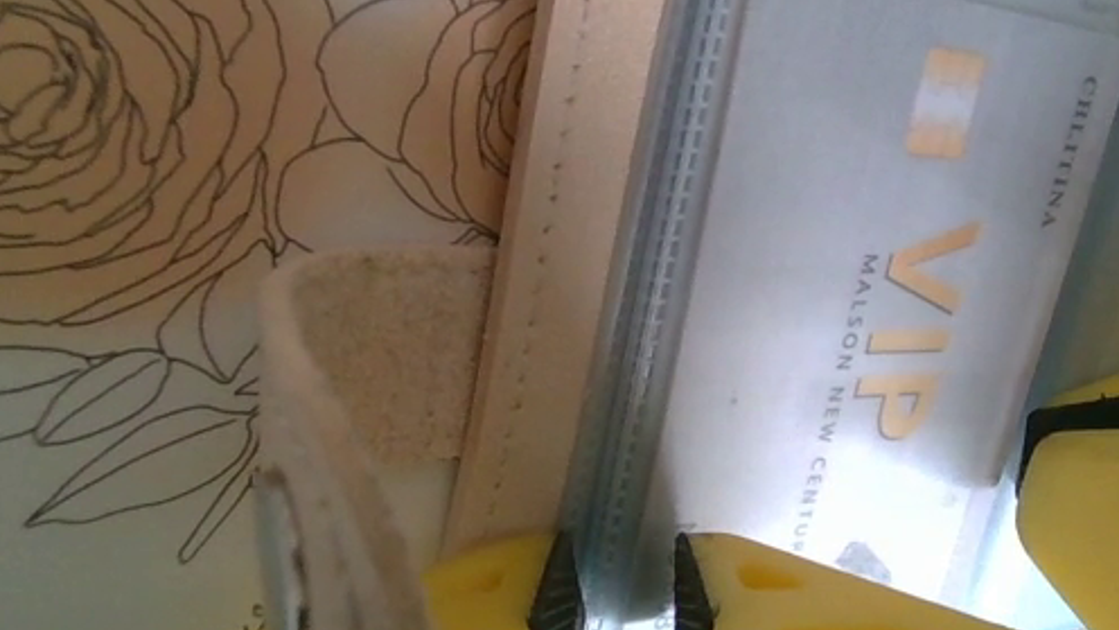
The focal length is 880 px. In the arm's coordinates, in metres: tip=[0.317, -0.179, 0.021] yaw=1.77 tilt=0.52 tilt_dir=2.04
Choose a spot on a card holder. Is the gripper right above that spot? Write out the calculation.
Card holder: pixel (567, 159)
Spot straight below the gripper: (619, 565)
Offset right in the picture ≈ -0.004 m
Offset up in the picture ≈ 0.045 m
Picture right, in the arm's axes = (cos(yaw), sin(yaw)) = (cos(1.77), sin(1.77)) = (-0.198, 0.980)
Picture up, in the arm's axes = (-sin(yaw), cos(yaw)) = (-0.980, -0.198)
Move = offset right · picture right + offset up · picture up = -0.004 · (-0.198, 0.980) + 0.045 · (-0.980, -0.198) = (-0.043, -0.013) m
Target = tip + move = (0.317, -0.179) + (-0.043, -0.013) = (0.274, -0.192) m
Length of the move = √((-0.043)² + (-0.013)²) = 0.045 m
Lined up (within 0.02 m)? 0.045 ≥ 0.02, so no
